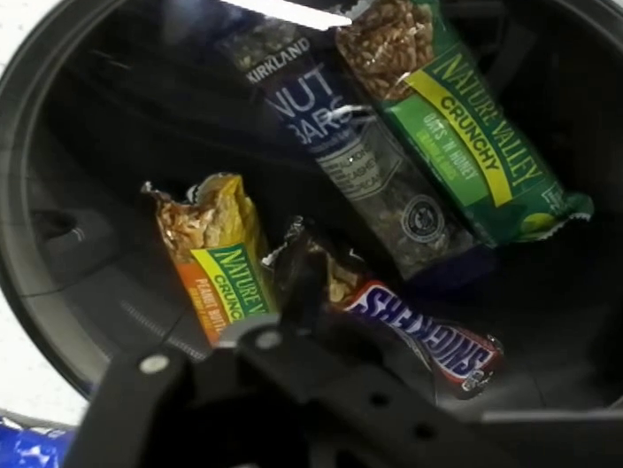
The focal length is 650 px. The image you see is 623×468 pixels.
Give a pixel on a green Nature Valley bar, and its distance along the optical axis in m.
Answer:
[465, 119], 0.240 m

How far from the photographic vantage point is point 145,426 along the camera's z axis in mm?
96

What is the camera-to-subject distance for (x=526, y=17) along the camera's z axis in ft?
0.763

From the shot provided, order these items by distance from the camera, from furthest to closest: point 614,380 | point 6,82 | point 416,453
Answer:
point 614,380
point 6,82
point 416,453

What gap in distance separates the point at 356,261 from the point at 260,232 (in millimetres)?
46

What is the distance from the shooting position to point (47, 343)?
0.960ft

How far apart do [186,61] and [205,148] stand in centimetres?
4.1

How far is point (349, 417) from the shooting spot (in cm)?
9.0

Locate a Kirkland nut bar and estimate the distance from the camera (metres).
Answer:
[357, 154], 0.257 metres

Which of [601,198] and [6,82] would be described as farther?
[601,198]

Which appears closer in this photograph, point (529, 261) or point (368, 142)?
point (368, 142)

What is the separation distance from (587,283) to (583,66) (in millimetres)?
107

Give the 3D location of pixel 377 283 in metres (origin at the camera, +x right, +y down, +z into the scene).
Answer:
(0.030, 0.022, 0.293)

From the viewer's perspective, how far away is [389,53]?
0.233 meters

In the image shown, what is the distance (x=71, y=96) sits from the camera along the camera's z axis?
0.860 feet

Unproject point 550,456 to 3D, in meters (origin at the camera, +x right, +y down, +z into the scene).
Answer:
(0.032, 0.030, 0.086)

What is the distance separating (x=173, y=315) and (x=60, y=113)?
0.396ft

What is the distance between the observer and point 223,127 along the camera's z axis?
28.5 centimetres

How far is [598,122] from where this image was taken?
0.806ft
